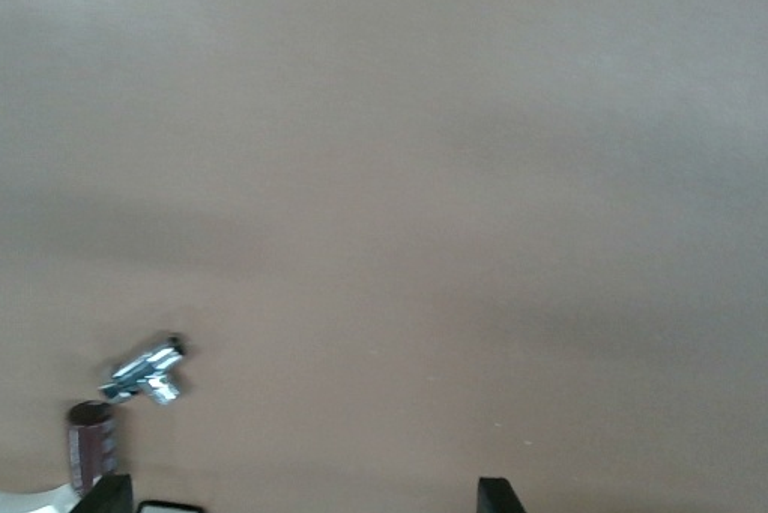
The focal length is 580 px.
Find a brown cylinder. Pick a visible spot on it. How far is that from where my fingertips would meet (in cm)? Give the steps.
Where the fingertips would meet: at (304, 509), depth ≈ 16.4 cm
Brown cylinder: at (90, 440), depth ≈ 38.9 cm
Forward = object depth - fingertip depth = 38.9 - 16.4 = 22.5 cm
Right of the fingertips ≈ -15.8 cm
Down from the fingertips ≈ 3.9 cm
Total distance = √(forward² + right² + down²) = √(22.5² + (-15.8)² + 3.9²) = 27.8 cm
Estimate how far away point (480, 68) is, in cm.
31.7
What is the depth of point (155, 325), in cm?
38.3
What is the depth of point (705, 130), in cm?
32.2
